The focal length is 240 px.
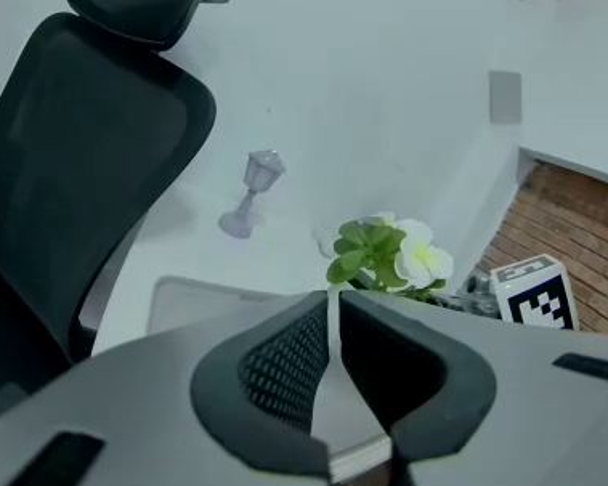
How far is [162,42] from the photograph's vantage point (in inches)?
8.31

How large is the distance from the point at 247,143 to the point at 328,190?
0.875ft

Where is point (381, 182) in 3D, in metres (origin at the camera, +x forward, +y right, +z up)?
(0.734, 0.247, 0.189)

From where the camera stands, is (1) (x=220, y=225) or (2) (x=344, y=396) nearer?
(2) (x=344, y=396)

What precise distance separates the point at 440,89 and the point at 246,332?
882 mm

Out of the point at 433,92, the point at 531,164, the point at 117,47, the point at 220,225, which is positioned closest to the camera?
the point at 117,47

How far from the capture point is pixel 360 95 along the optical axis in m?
0.56

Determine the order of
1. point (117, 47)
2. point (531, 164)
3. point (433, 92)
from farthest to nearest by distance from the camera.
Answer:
point (531, 164) > point (433, 92) > point (117, 47)

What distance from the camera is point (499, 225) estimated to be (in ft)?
2.86

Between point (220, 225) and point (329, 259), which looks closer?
point (220, 225)

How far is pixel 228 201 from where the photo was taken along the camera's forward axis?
0.60 meters

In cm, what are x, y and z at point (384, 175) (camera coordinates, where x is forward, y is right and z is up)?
(72.5, 25.7, 20.9)

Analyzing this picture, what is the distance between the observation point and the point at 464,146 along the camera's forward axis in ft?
2.53

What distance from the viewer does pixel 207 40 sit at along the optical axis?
0.39m

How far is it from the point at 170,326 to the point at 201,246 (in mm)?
194

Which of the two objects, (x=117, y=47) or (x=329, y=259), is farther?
(x=329, y=259)

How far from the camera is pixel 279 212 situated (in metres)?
0.68

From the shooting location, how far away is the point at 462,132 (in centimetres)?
73.5

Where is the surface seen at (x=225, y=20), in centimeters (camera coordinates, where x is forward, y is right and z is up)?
(37.4, -19.0, 46.9)

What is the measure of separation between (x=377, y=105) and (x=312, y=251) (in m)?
0.45

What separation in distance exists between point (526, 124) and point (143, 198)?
48.24 inches

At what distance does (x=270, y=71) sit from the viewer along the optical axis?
468mm

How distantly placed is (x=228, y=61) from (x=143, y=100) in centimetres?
27.1
